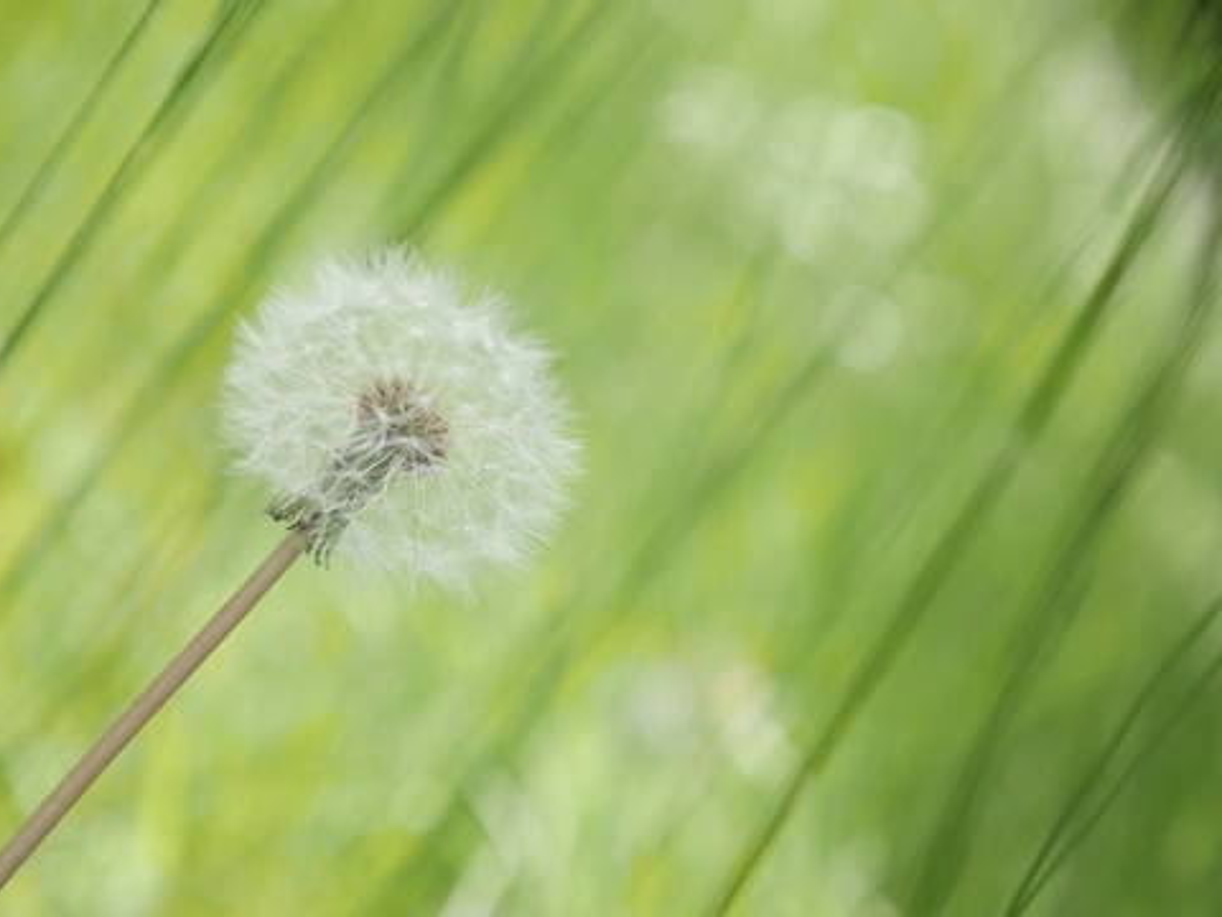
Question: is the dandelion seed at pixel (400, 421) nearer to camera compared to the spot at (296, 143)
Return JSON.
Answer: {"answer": true}

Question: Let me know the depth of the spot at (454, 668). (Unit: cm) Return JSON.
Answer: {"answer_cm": 39.0}

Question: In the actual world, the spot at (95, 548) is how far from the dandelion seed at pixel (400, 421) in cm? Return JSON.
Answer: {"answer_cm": 7.2}

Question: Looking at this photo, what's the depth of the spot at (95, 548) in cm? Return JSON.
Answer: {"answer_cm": 38.6}

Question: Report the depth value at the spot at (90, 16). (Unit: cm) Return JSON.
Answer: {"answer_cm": 38.9}

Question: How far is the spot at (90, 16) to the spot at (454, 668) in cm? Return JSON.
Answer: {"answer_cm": 10.1}

